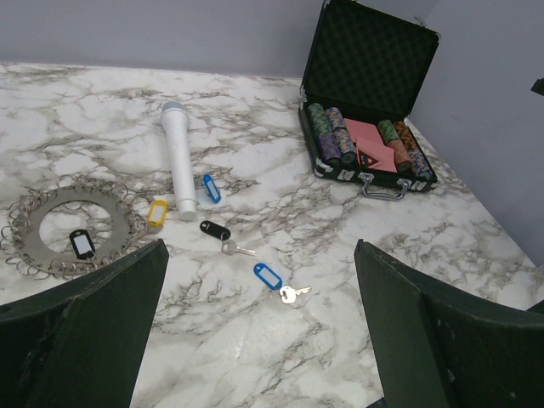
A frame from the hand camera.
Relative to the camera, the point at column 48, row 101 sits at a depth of 55 centimetres.
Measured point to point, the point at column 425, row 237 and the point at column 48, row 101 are 73 centimetres apart.
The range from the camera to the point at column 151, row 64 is 70 centimetres.
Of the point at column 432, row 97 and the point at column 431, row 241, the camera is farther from the point at column 432, row 97.
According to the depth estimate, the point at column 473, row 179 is 86 centimetres from the camera.
